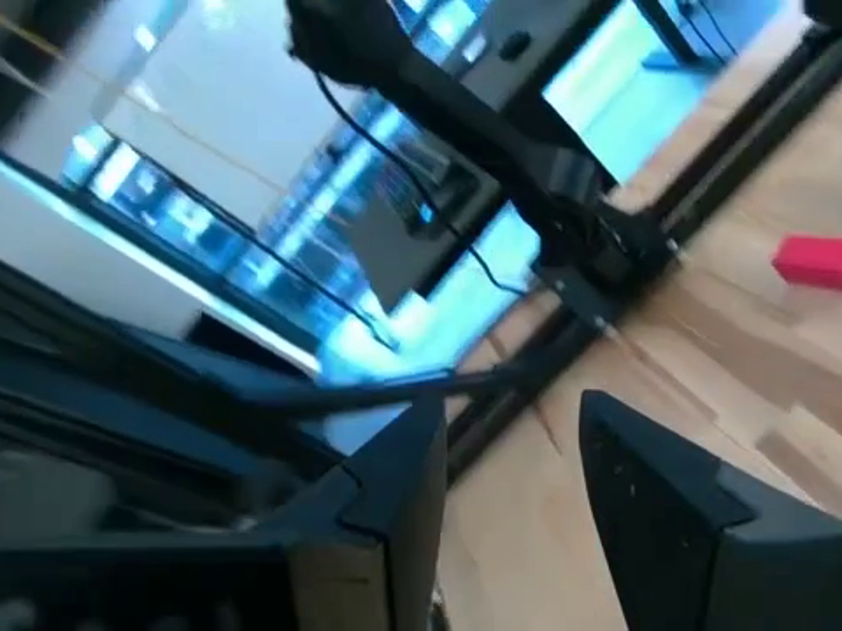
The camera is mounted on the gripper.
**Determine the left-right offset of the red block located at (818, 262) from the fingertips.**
Around 262 mm to the right.

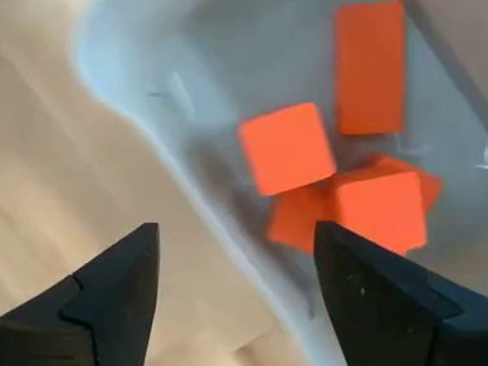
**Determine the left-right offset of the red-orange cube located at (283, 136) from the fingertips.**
Around 20 mm to the right.

